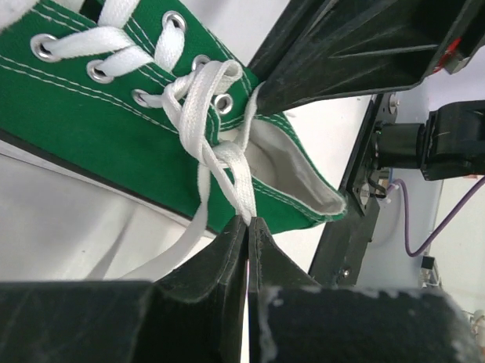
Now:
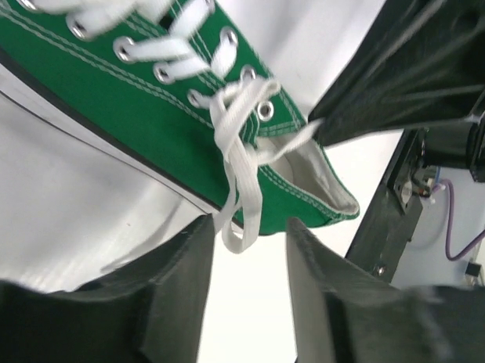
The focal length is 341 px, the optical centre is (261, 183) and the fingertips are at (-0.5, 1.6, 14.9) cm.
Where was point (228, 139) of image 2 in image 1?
[196, 144]
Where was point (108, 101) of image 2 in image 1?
[34, 108]
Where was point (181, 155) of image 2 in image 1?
[137, 164]
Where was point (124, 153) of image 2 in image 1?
[64, 169]
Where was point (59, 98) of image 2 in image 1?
out of view
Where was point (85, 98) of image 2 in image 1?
[5, 108]
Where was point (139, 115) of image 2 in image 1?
[75, 122]
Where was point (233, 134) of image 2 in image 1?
[199, 136]
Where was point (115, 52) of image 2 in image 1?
[33, 52]
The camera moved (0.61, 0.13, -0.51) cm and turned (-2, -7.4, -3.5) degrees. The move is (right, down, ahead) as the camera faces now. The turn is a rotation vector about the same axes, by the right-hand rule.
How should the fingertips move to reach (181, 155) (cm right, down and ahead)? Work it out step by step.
Match in image 1: (137, 164)
Lens distortion: small
Without the rotation = (137, 164) rotated by (2, 7.4, 3.5) degrees = (186, 147)
Disparity in y = 147 - 155 = -8 px, too small to triangulate
Depth ~ 17.1 cm
Right of the camera = (x - centre x) * depth / focal length = (181 - 261) * 17.1 / 341 = -4.0 cm
Down from the camera = (y - centre y) * depth / focal length = (155 - 183) * 17.1 / 341 = -1.4 cm
From the fingertips = (right, down, depth) - fingertips = (-4.0, -1.4, 17.1) - (-0.5, 1.6, 14.9) = (-3.5, -3.0, 2.2) cm
Would the fingertips close on that exact spot? no
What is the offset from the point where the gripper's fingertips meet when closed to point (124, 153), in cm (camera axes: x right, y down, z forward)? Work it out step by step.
Match in image 1: (64, 169)
Lens distortion: small
Without the rotation = (64, 169) rotated by (2, 7.4, 3.5) degrees = (120, 148)
Disparity in y = 148 - 153 = -5 px, too small to triangulate
Depth ~ 15.8 cm
Right of the camera = (x - centre x) * depth / focal length = (124 - 261) * 15.8 / 341 = -6.3 cm
Down from the camera = (y - centre y) * depth / focal length = (153 - 183) * 15.8 / 341 = -1.4 cm
From the fingertips = (right, down, depth) - fingertips = (-6.3, -1.4, 15.8) - (-0.5, 1.6, 14.9) = (-5.8, -3.0, 0.9) cm
Would the fingertips close on that exact spot? no
